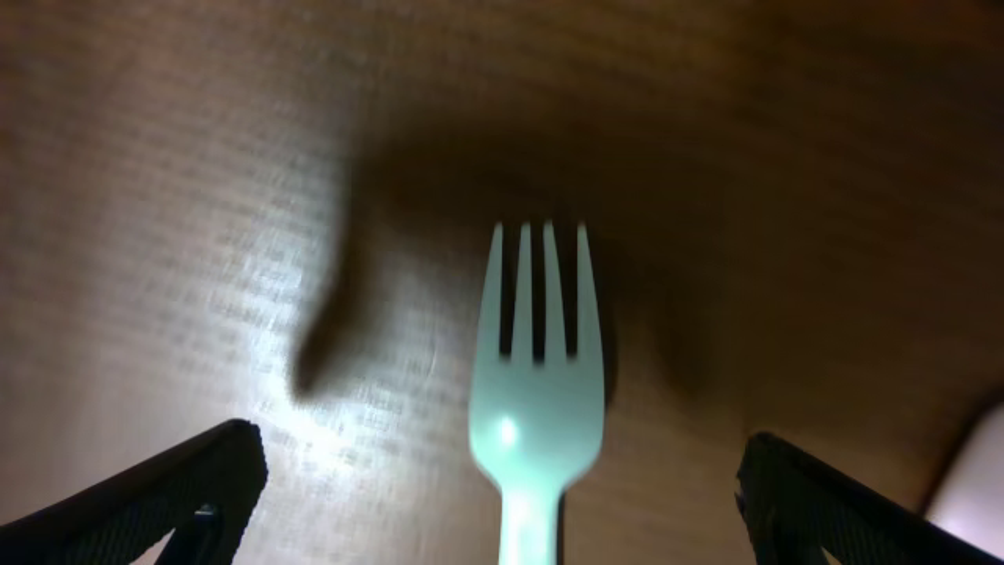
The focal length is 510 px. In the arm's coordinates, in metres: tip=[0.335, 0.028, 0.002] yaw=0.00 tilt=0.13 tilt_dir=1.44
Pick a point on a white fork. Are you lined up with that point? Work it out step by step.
White fork: at (535, 399)
Going straight down, the gripper lands at: (496, 455)
Error right in the picture ≈ 0.008 m
Error up in the picture ≈ 0.011 m
Picture right, in the arm's axes = (cos(yaw), sin(yaw)) = (cos(0.00), sin(0.00)) = (1.000, 0.000)
Picture up, in the arm's axes = (-sin(yaw), cos(yaw)) = (0.000, 1.000)
Move = error right × picture right + error up × picture up = 0.008 × (1.000, 0.000) + 0.011 × (0.000, 1.000) = (0.008, 0.011) m
Goal = tip + move = (0.335, 0.028) + (0.008, 0.011) = (0.343, 0.039) m
Length of the move = √(0.008² + 0.011²) = 0.014 m
Lined up (within 0.02 m)? 0.014 < 0.02, so yes
